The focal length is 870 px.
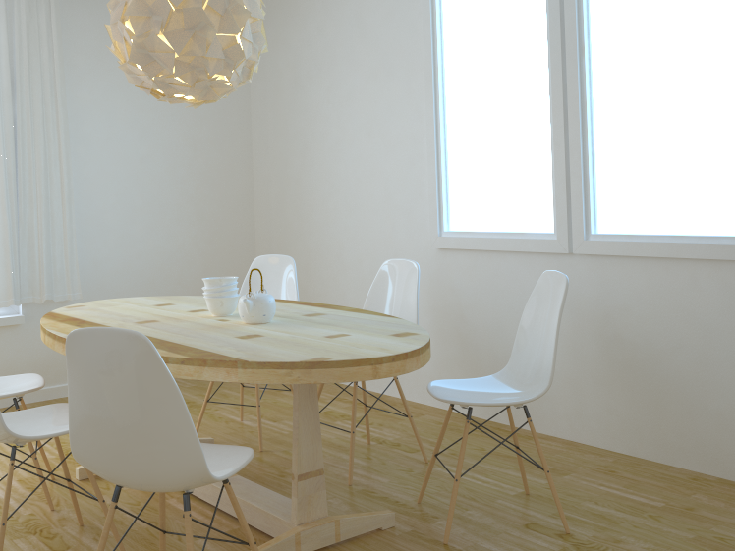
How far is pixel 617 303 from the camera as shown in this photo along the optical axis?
158 inches

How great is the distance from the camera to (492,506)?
3.46 metres

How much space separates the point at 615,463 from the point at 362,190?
7.30 ft

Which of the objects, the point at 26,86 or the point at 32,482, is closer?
the point at 32,482

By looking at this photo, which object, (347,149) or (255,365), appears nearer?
(255,365)

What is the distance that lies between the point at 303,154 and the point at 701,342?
2944 mm

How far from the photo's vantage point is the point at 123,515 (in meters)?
3.44

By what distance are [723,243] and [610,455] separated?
111 cm

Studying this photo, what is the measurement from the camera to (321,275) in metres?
5.73

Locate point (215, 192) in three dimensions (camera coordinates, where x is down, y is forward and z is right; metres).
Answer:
(-0.59, 6.08, -1.07)

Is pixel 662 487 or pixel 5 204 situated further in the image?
pixel 5 204

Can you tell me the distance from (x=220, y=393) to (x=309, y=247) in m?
1.11

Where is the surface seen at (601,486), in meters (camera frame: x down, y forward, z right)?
(0.84, 3.65, 0.94)

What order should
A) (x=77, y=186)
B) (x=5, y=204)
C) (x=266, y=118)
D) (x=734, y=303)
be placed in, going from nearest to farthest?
1. (x=734, y=303)
2. (x=5, y=204)
3. (x=77, y=186)
4. (x=266, y=118)

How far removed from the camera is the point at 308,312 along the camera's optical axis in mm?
3640

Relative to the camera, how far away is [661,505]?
11.3ft

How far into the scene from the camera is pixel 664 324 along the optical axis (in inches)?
151

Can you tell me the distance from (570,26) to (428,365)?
2.04 m

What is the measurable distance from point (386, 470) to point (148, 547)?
45.6 inches

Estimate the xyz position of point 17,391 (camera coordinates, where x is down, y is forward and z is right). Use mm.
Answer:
(472, 3547, -1430)

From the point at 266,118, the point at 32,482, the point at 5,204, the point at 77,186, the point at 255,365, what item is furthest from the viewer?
the point at 266,118

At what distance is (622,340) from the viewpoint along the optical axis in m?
4.01

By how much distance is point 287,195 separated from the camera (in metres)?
5.96
